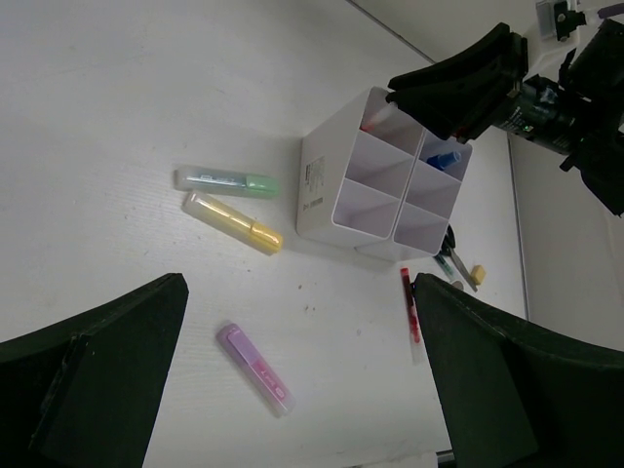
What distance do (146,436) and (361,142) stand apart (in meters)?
0.38

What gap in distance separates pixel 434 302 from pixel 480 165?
0.75 m

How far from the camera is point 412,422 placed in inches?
20.99

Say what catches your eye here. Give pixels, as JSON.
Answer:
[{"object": "scissors", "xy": [447, 242]}]

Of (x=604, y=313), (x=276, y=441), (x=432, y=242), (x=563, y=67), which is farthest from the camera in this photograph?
(x=604, y=313)

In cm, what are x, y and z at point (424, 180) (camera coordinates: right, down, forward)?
(14.8, -7.9, 51.5)

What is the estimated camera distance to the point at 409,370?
0.55 metres

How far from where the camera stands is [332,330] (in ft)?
1.58

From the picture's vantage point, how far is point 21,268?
305 millimetres

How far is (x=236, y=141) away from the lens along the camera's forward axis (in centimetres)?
44.9

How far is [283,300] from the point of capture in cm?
44.6

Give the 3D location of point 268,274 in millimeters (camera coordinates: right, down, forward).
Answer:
(-53, 40, 441)

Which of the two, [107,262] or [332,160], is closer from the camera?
[107,262]

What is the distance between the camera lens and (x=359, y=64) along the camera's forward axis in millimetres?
617

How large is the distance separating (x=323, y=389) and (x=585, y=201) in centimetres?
72.7

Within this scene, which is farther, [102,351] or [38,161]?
[38,161]

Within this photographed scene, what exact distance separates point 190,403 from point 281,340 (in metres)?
0.12

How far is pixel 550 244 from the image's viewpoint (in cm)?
85.0
